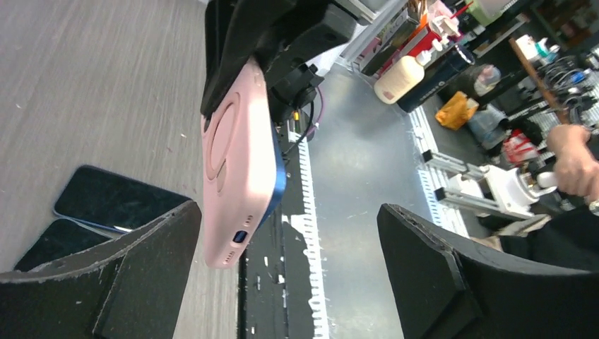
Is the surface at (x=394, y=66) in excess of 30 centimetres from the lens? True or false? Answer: True.
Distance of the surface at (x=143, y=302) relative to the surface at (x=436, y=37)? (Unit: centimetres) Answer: Roughly 86.6 centimetres.
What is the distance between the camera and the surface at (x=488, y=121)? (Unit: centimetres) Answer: About 306.1 centimetres from the camera.
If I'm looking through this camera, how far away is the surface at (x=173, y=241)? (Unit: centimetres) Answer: About 11.4 centimetres.
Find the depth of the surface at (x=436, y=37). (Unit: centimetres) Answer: Estimated at 76.5 centimetres.
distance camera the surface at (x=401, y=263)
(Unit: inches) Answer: It's about 4.7 inches away.
